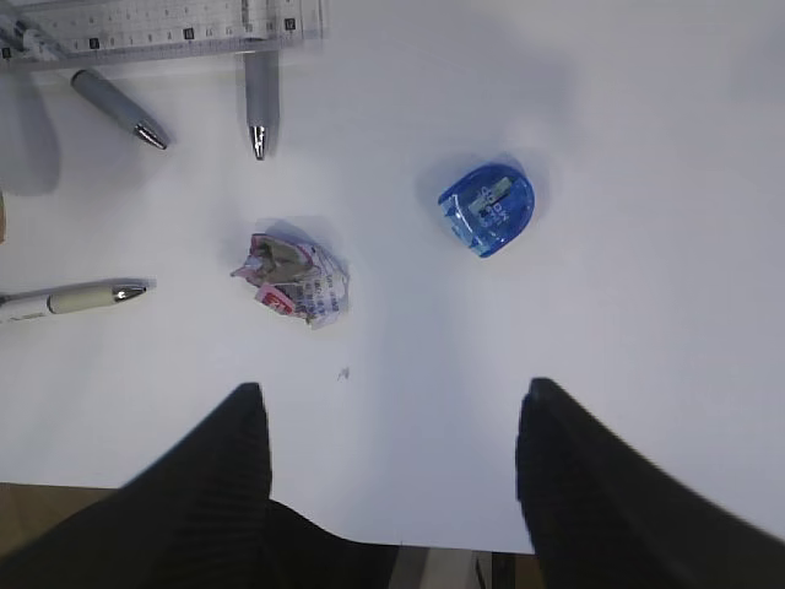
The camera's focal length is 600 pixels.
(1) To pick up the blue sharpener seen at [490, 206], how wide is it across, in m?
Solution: 0.040
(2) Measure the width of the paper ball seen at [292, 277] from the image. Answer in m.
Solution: 0.041
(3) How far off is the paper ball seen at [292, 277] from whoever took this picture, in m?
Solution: 0.290
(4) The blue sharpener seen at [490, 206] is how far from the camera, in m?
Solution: 0.270
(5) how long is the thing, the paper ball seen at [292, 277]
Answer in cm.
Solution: 5.8
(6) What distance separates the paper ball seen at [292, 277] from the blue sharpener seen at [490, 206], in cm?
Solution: 10.0
